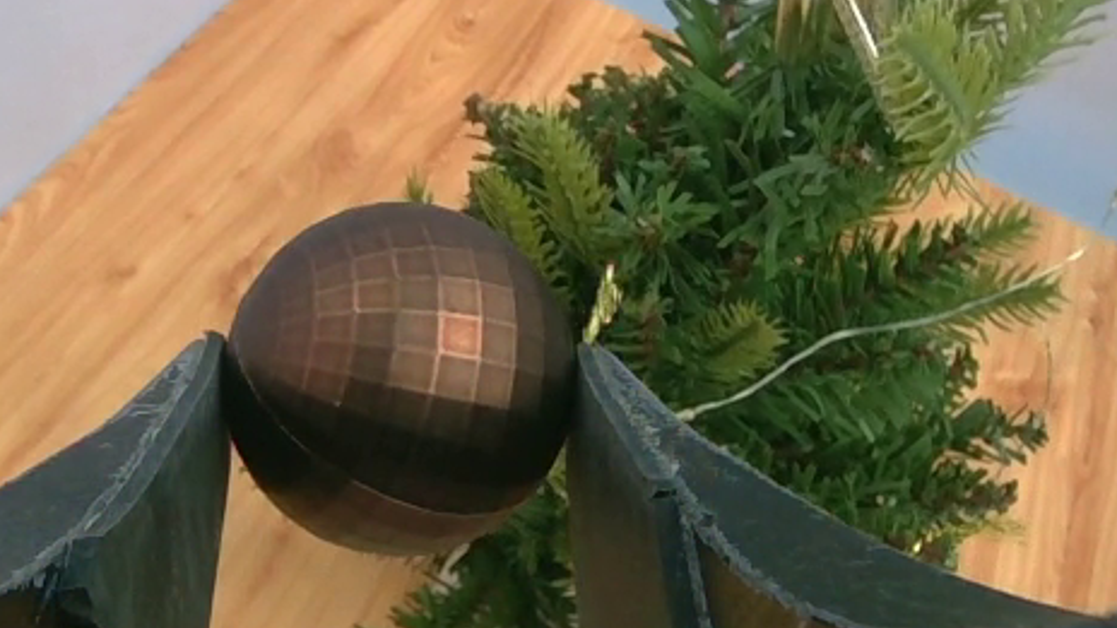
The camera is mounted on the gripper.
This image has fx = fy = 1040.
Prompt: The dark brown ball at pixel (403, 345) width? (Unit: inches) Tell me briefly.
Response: 1.7 inches wide.

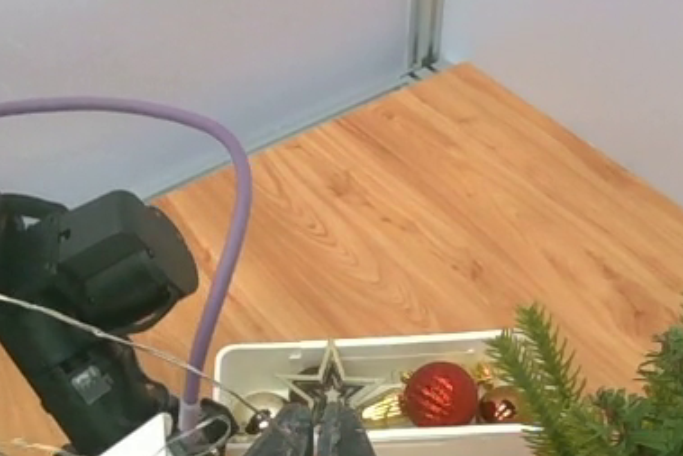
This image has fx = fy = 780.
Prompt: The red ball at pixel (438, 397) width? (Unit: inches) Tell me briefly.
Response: 2.3 inches wide.

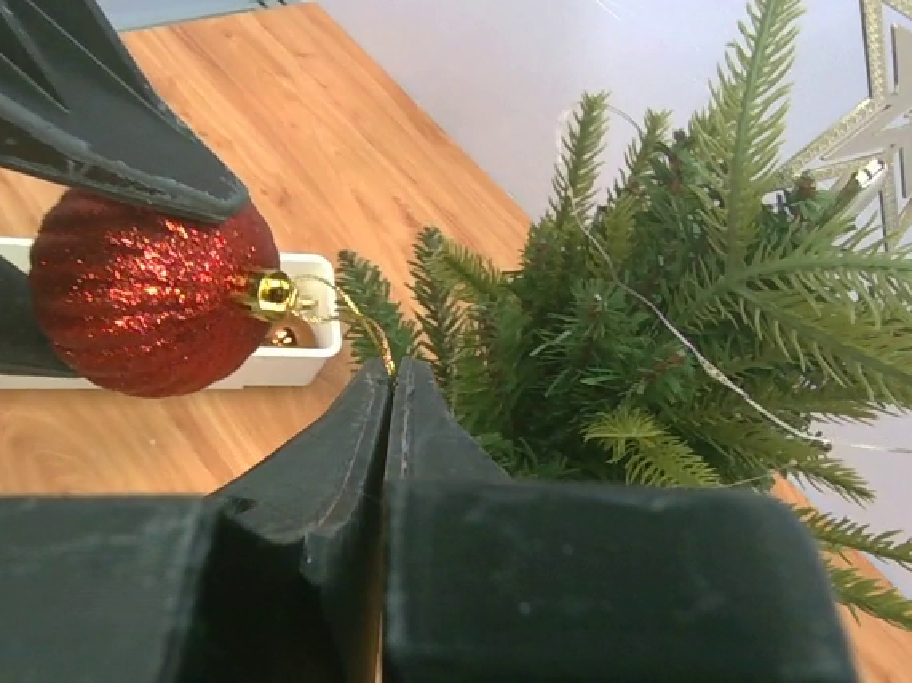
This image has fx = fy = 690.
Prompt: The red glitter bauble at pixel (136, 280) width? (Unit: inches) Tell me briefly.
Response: 1.9 inches wide.

